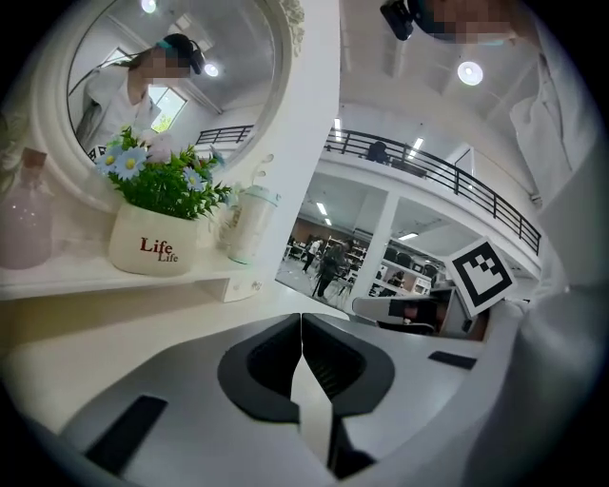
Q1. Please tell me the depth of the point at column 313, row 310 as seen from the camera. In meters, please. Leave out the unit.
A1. 0.43

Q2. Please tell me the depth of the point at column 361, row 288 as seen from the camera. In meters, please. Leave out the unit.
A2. 2.35

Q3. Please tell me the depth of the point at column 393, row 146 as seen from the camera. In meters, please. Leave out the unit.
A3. 2.42

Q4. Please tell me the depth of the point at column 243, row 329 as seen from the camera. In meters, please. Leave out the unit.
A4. 0.07

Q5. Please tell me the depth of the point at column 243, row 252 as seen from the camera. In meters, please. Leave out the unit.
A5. 0.32

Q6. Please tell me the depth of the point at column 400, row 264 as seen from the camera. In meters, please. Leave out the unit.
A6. 2.25

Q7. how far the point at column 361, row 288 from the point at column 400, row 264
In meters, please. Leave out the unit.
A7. 0.83

